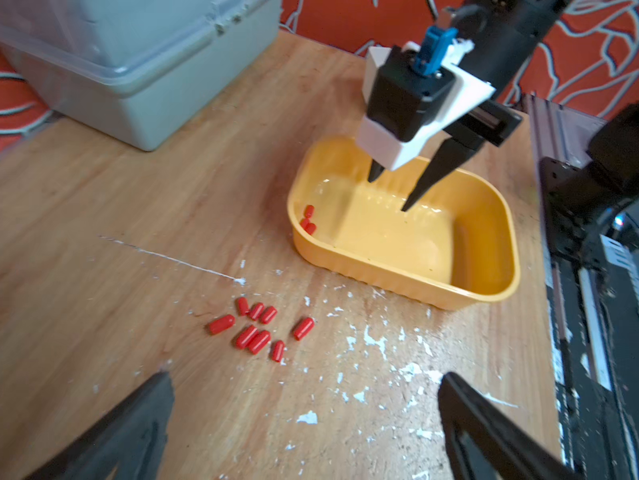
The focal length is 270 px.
If I'm looking through this camera, how far away is the surface at (118, 376)? Give it in cm. 23.3
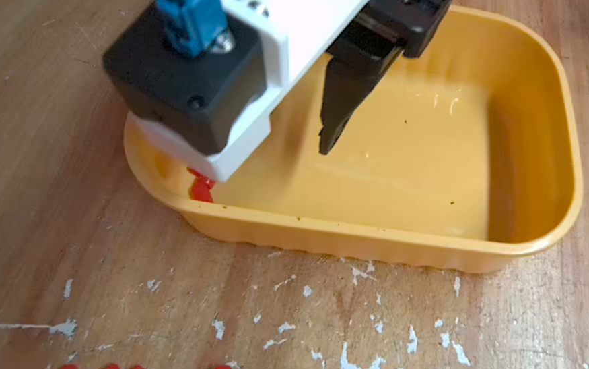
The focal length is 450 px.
If I'm looking through this camera, how far away is the surface at (269, 235)? Give it in cm. 26.0
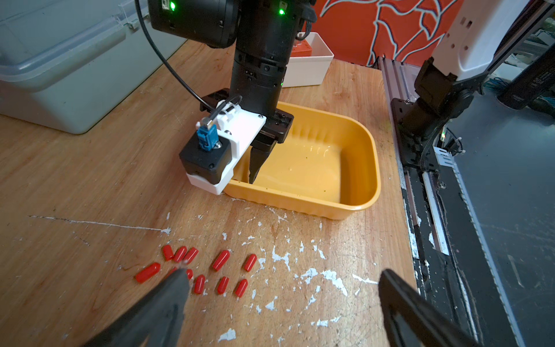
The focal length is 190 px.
If I'm looking through this camera, how far away is the surface at (93, 51)? Give it in cm. 28.9
